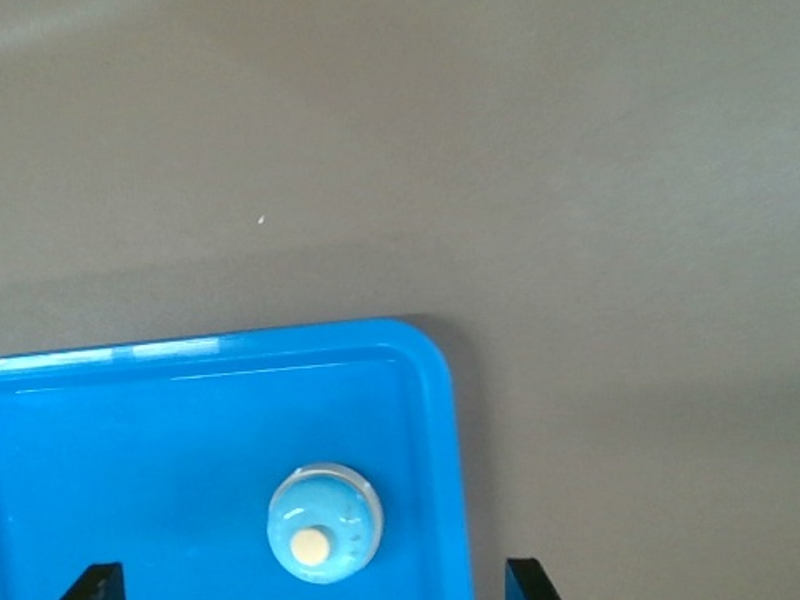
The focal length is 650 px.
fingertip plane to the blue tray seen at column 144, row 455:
22.4 centimeters
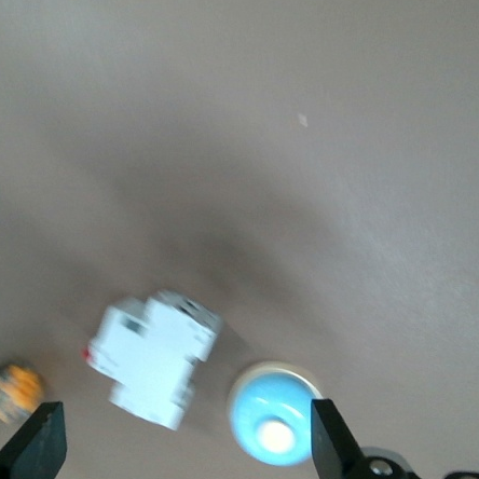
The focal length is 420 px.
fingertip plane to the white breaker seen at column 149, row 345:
10.1 centimeters
